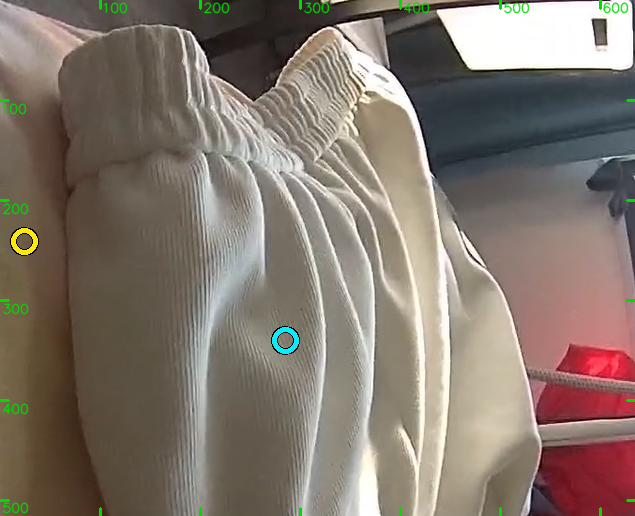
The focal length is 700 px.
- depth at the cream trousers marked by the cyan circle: 21.4 cm
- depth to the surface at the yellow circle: 17.3 cm
